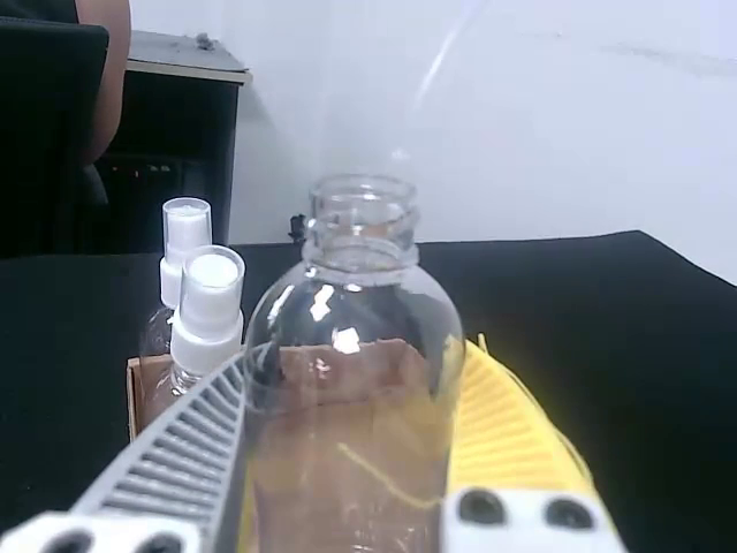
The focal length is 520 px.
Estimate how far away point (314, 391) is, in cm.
9.3
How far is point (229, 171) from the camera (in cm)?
146.4
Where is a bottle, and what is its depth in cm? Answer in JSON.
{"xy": [354, 351], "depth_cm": 9.2}
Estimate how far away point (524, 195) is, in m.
0.928
